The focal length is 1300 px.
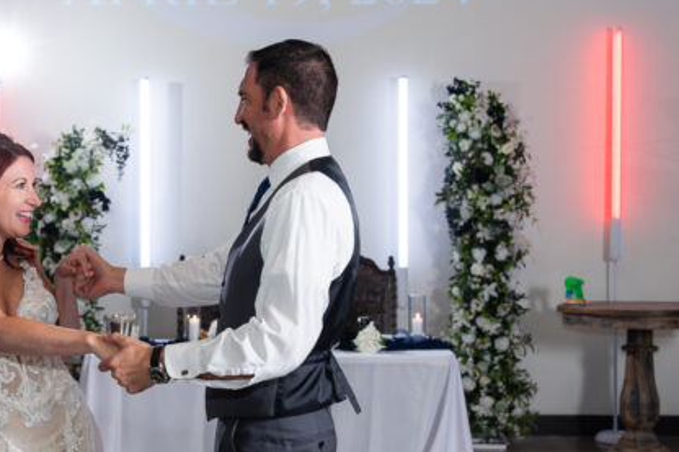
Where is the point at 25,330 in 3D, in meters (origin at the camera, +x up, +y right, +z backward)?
(-0.23, -0.69, -2.82)

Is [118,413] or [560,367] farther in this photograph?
[560,367]

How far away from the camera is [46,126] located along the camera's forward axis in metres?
8.72

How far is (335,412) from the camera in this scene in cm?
648

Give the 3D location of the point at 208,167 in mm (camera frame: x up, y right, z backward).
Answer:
(394, -892, -8772)

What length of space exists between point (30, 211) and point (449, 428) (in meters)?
3.74

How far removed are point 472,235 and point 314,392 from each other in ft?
18.9

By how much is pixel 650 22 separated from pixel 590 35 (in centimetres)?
41

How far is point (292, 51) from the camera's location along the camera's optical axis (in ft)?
9.14

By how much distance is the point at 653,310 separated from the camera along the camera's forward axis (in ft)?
25.2

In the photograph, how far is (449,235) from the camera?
28.8 feet

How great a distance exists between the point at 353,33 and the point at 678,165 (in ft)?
7.75

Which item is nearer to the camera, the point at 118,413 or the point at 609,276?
the point at 118,413

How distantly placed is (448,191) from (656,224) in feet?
5.08

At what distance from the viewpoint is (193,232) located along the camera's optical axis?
28.8 ft

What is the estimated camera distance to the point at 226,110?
8812 mm

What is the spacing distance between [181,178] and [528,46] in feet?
8.18

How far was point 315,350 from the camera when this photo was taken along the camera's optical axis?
268cm

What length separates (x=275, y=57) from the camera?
2.80m

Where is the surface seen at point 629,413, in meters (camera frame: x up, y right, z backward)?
(-1.13, 1.74, -7.85)
